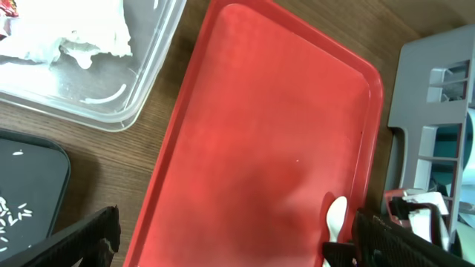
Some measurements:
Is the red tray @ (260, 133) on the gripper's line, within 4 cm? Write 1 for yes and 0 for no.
0
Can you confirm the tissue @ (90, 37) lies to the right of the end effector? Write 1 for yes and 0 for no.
0
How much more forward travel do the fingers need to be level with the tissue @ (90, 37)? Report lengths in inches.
5.8 in
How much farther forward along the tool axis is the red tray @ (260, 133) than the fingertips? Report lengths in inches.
7.9 in
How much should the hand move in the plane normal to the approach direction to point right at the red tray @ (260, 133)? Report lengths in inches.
right 1.1 in / down 2.4 in
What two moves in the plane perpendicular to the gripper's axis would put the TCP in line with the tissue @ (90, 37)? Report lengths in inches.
left 4.9 in / up 2.2 in
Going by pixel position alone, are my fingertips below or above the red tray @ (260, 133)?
below
